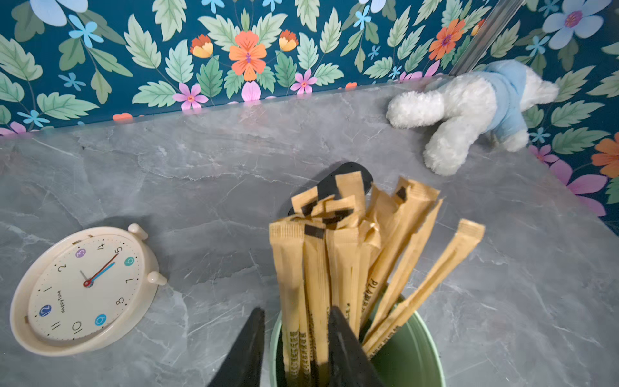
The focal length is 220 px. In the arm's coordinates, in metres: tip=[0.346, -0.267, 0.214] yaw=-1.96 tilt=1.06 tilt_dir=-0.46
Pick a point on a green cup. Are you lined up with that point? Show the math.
Green cup: pixel (407, 362)
Spot straight below the gripper: (280, 337)
Gap right in the picture ~ 0.081 m
Gap up in the picture ~ -0.019 m
Picture right, in the arm's axes = (cos(yaw), sin(yaw)) = (cos(-1.96), sin(-1.96)) = (-0.379, -0.925)
Picture up, in the arm's axes = (-sin(yaw), cos(yaw)) = (0.925, -0.379)
Move = gap right * picture right + gap up * picture up = 0.081 * (-0.379, -0.925) + (-0.019) * (0.925, -0.379) = (-0.048, -0.068) m
Target = tip + move = (0.346, -0.267) + (-0.048, -0.068) = (0.298, -0.335) m
Length of the move = sqrt((-0.048)**2 + (-0.068)**2) = 0.083 m
Lined up (within 0.02 m)? 0.083 >= 0.02, so no
